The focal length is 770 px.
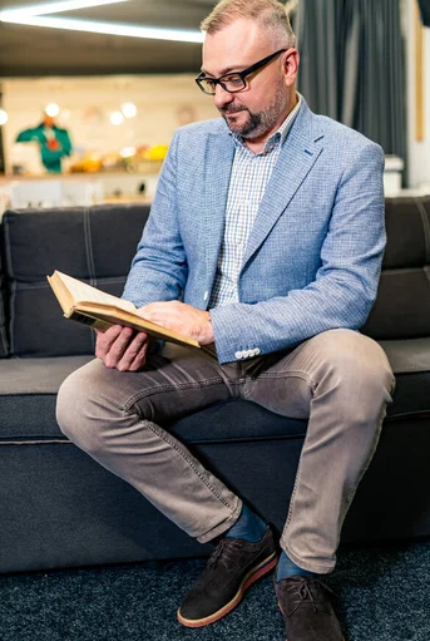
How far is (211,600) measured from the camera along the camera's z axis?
148cm

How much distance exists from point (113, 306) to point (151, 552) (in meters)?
0.69

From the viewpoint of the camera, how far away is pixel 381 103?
5.24m

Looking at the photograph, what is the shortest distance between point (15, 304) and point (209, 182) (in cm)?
78

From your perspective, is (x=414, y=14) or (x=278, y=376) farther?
(x=414, y=14)

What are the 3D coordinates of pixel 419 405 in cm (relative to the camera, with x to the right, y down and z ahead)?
(45, 19, 170)

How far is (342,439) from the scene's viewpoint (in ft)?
4.45

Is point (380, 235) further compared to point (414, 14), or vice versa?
point (414, 14)

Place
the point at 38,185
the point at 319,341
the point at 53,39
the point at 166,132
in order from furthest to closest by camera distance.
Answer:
1. the point at 166,132
2. the point at 53,39
3. the point at 38,185
4. the point at 319,341

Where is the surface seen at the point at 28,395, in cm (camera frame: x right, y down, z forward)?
(-40, 16, 166)

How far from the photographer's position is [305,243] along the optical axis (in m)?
1.57

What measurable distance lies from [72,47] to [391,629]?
9643 mm

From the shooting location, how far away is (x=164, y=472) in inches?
58.3

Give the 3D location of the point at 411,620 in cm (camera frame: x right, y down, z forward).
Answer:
(37, 56, 145)

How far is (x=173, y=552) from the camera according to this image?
1705 millimetres

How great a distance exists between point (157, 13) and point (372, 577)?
24.1ft

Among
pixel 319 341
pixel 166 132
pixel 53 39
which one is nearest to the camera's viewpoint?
pixel 319 341

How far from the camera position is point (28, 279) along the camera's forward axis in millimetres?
2168

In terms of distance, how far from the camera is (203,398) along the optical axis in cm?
158

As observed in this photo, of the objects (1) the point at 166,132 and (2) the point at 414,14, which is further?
(1) the point at 166,132

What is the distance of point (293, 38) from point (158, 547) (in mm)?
1142

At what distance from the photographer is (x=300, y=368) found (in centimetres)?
144

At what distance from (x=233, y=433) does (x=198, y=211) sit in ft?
1.58
